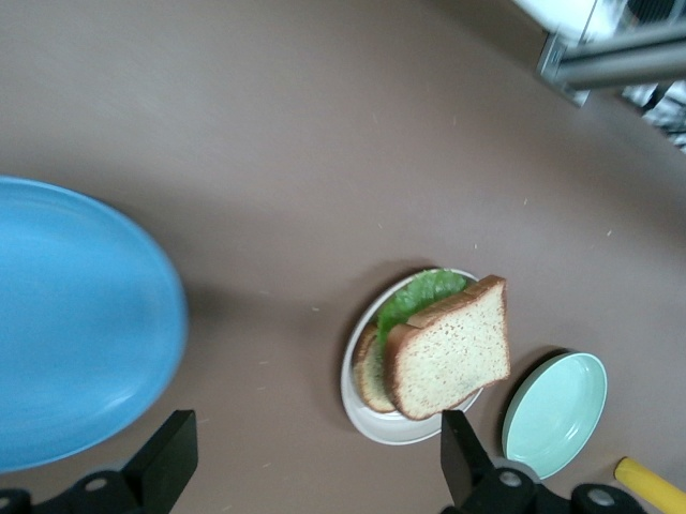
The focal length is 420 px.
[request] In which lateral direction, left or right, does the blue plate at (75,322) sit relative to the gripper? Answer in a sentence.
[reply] In this image, the blue plate sits on the gripper's left.
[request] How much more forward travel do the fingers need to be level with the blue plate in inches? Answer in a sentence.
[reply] The approach-axis offset between the TCP and the blue plate is 5.1 inches.
